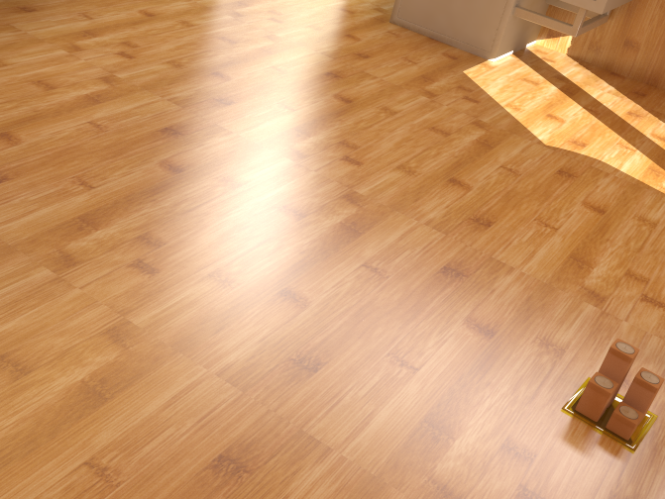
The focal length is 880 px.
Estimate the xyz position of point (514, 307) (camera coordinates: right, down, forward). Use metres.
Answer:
(0.39, 0.12, 1.92)

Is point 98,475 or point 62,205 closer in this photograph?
point 98,475

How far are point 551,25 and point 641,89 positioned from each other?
21.2 inches

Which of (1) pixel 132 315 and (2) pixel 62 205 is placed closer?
(1) pixel 132 315

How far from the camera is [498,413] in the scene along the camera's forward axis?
1595 mm

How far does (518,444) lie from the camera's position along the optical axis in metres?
1.54

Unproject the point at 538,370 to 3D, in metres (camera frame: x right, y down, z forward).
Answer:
(0.40, 0.24, 1.74)

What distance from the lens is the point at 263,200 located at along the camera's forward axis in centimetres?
208

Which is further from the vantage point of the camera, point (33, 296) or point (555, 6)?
point (555, 6)

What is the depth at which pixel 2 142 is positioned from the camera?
2025mm

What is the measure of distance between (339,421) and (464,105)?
1748mm

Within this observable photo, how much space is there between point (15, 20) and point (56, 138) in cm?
84

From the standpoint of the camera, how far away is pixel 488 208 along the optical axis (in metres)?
2.32

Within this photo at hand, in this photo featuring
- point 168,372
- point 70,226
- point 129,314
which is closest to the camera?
point 168,372

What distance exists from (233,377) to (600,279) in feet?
3.37

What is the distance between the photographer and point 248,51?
2958 mm

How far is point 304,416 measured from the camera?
1464 mm

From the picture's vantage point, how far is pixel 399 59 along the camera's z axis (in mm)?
3258

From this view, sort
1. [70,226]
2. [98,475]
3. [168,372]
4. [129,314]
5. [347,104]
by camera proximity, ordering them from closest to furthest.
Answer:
1. [98,475]
2. [168,372]
3. [129,314]
4. [70,226]
5. [347,104]

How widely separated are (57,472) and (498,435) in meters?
0.74

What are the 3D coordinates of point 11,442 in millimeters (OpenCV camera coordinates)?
(-468, 281, 1263)

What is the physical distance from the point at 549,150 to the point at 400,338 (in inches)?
50.9

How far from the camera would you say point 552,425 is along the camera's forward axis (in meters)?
1.60
